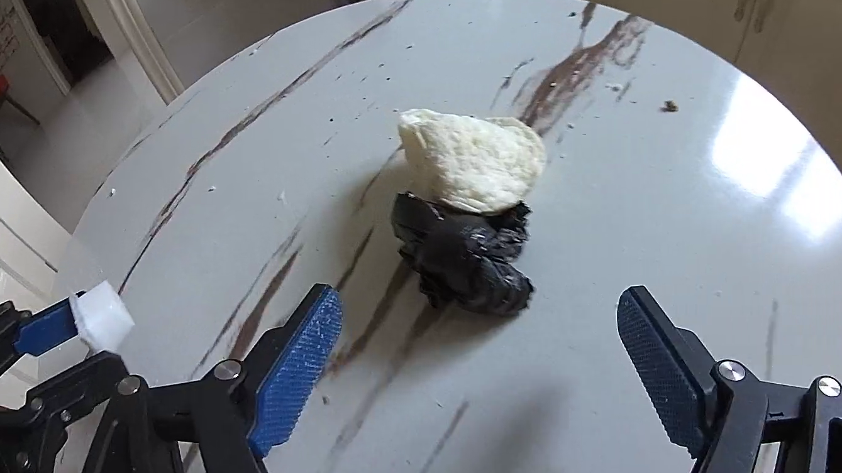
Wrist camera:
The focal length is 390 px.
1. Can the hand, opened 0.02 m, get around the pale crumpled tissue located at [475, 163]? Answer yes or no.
no
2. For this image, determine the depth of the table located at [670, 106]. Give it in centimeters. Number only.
19.5
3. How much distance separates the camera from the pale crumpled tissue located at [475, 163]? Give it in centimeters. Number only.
13.9
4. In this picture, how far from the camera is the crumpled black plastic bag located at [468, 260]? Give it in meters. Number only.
0.122
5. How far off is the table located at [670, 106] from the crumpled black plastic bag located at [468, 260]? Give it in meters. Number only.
0.150
